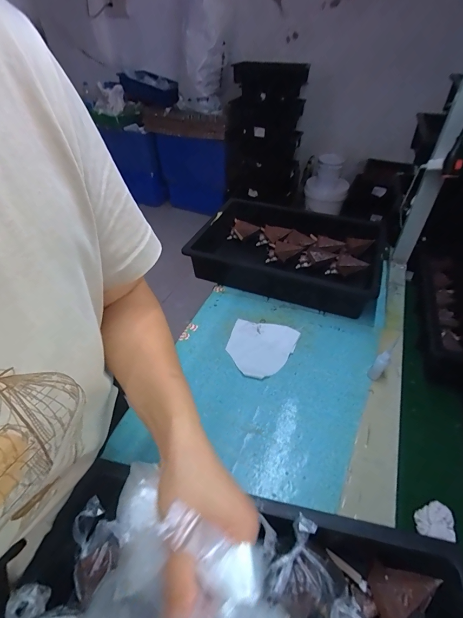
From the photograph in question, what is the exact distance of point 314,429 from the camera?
1.726ft

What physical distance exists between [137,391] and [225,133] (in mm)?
2247

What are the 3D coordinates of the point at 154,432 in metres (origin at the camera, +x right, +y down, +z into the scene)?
(-0.069, 0.112, 0.283)

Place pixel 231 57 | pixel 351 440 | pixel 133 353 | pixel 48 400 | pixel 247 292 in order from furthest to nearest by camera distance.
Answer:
1. pixel 231 57
2. pixel 247 292
3. pixel 351 440
4. pixel 133 353
5. pixel 48 400

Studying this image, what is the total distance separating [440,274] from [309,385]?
21.31 inches

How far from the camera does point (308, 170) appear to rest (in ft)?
8.052

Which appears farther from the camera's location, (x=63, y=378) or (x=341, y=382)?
(x=341, y=382)

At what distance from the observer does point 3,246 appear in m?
0.169

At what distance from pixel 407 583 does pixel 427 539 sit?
52 mm

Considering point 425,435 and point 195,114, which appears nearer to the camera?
point 425,435

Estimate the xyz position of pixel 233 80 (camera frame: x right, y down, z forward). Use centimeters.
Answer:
(1.5, -142.1, 195.7)

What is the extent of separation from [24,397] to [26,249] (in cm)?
9.2

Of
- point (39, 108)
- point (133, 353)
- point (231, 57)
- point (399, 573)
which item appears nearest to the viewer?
point (39, 108)

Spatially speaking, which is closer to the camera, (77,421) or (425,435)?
(77,421)

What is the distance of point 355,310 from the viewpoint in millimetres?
670

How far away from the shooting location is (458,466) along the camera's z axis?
1.680 feet

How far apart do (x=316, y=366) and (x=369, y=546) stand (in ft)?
0.973

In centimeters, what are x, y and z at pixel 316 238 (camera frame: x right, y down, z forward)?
(23.7, -19.8, 88.0)

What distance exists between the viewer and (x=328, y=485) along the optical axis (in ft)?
1.525

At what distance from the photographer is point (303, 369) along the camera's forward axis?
61.6 centimetres

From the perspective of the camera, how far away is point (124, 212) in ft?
0.899

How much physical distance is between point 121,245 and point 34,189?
9.7 cm

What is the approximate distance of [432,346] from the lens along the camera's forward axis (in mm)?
583
